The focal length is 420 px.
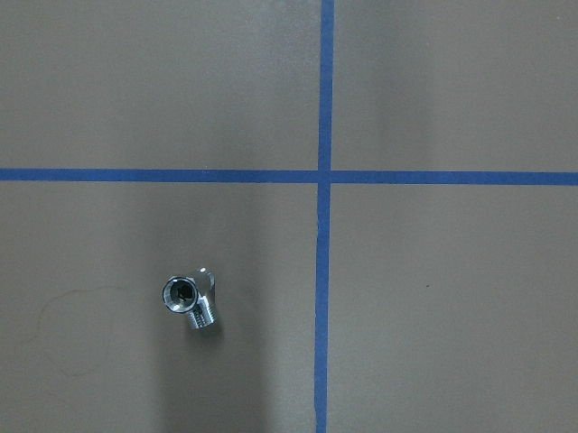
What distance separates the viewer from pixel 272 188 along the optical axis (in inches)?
12.92

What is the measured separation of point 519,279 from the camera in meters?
0.322

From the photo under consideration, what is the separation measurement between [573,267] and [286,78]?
0.872 ft

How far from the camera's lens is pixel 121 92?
0.331m

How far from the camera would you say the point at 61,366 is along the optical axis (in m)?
0.338

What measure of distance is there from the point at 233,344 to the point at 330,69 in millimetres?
230

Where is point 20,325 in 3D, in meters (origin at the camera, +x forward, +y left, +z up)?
(0.338, 0.219, -0.090)

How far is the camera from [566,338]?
0.322m

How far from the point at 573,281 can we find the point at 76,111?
0.413 m

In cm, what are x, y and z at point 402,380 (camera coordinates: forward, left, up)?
(32.7, -8.9, -13.0)

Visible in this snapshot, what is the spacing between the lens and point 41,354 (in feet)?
1.109

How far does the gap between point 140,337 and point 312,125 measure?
0.218 meters

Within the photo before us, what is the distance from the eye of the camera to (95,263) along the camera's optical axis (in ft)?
1.099

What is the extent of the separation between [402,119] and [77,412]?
0.351m

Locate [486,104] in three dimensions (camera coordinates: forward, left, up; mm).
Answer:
(321, -152, 86)

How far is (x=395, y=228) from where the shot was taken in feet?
1.067

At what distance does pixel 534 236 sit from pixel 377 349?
150 mm

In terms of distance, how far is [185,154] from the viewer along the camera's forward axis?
1.084 feet
